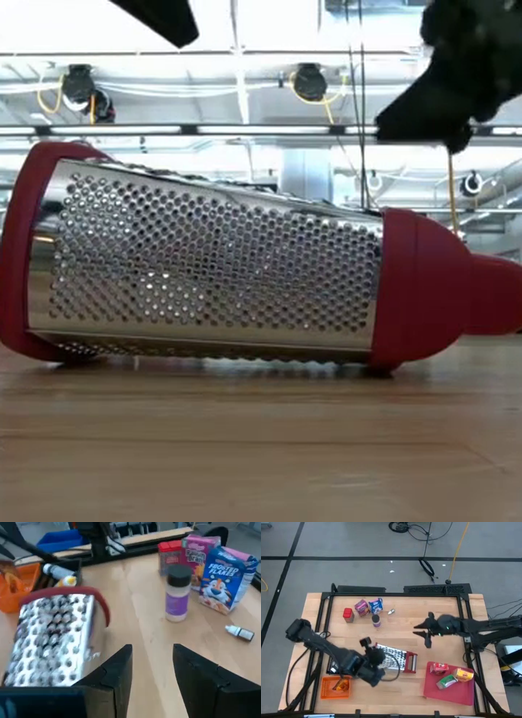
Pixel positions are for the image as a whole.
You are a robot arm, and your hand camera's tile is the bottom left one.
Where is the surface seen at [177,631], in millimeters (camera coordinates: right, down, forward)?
(98, 23, 365)

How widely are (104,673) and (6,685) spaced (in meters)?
0.227

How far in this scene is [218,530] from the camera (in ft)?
1.973

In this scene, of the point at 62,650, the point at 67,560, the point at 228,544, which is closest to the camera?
the point at 62,650

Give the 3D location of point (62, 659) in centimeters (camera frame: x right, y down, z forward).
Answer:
(-8.9, 5.2, 23.2)

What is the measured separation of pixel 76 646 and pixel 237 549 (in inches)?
109.14

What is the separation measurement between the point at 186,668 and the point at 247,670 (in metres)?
0.275

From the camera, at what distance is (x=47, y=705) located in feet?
0.116

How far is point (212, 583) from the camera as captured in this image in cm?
35.7

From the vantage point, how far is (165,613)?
0.406 meters

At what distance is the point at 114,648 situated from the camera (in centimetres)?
35.3

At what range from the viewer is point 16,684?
22.0 cm

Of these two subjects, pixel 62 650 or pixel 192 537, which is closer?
pixel 62 650

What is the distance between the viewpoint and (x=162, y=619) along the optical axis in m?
0.392

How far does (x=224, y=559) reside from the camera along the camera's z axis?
314 mm

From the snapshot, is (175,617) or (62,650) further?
(175,617)

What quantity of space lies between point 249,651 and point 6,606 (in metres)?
0.562
